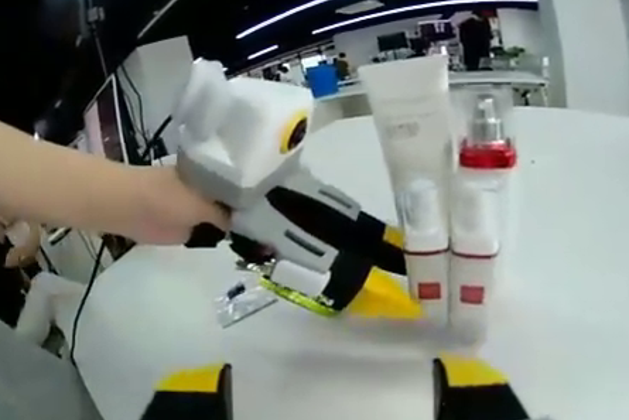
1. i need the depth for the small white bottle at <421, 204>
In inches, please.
approx. 6.1 inches
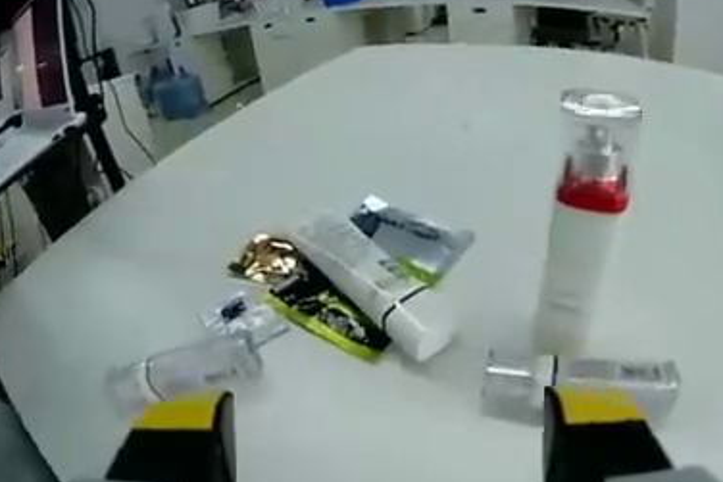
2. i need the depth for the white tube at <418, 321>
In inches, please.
approx. 9.8 inches
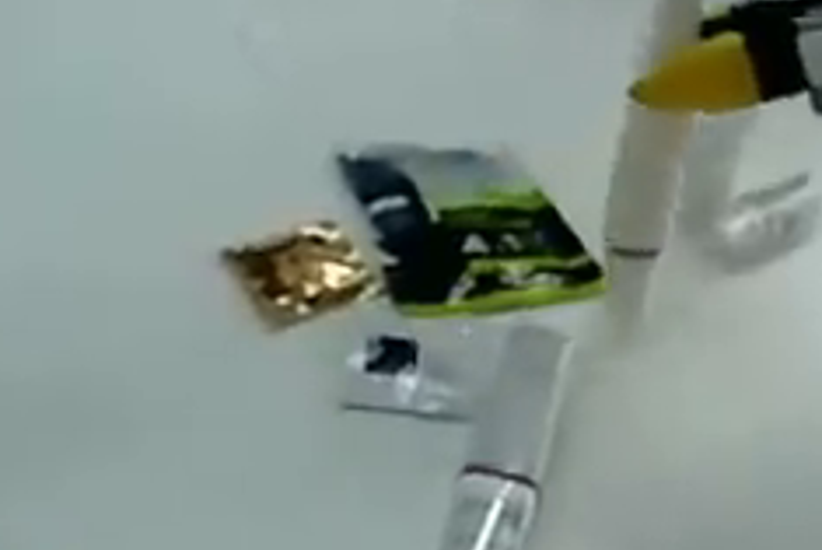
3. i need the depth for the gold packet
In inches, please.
approx. 14.1 inches
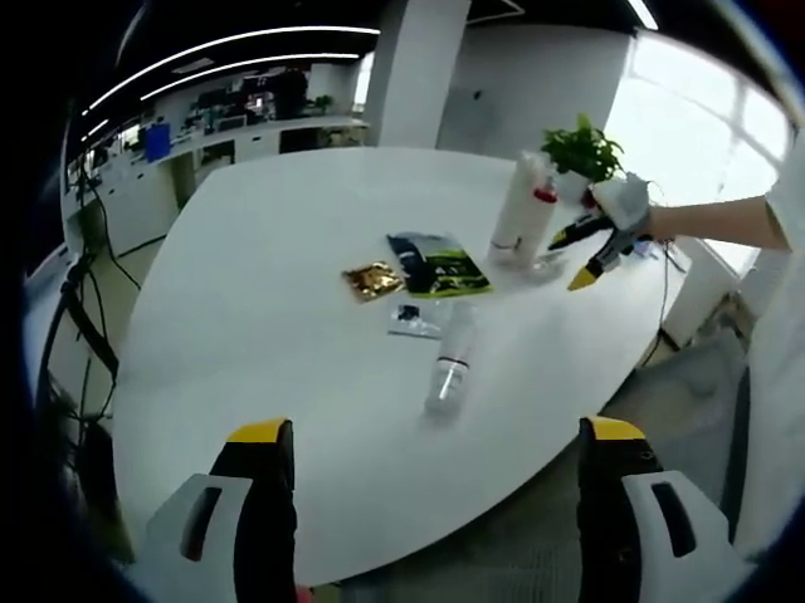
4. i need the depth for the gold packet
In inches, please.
approx. 13.0 inches
